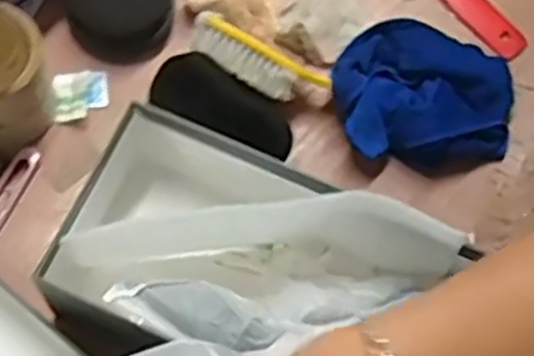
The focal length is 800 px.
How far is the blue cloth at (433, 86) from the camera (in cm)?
68.6
